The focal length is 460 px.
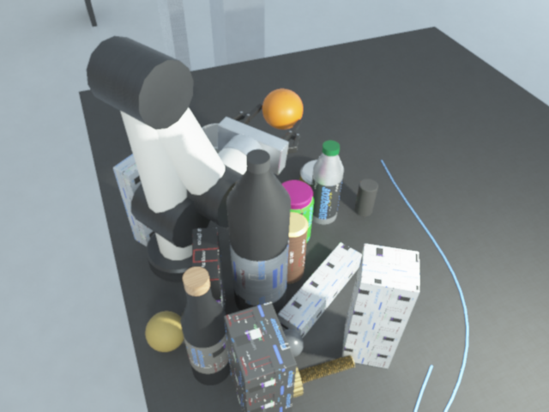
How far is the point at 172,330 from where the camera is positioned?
0.70m

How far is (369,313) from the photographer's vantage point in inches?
24.35

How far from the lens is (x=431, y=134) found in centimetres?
113.6

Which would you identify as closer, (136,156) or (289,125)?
(136,156)

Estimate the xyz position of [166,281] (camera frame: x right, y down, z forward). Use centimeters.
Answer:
(-19.0, 13.4, 82.1)

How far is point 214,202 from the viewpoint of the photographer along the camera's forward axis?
70.0 centimetres

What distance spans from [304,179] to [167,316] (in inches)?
16.06

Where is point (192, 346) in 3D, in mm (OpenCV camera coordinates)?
(-108, 185, 613)

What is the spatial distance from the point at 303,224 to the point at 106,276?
1.46 metres

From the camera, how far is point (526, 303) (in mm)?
799

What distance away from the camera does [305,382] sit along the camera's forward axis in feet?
2.22

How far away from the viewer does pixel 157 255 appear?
2.685 ft

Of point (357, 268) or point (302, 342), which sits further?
point (357, 268)

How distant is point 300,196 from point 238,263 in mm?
189

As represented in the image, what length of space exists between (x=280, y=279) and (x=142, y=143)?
284mm

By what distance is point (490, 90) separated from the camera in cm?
128.1

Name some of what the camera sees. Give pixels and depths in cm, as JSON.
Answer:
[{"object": "bolt", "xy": [321, 372], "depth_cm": 67.7}, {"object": "cylinder", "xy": [365, 197], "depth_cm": 90.0}, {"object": "box", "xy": [260, 360], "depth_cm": 54.5}]
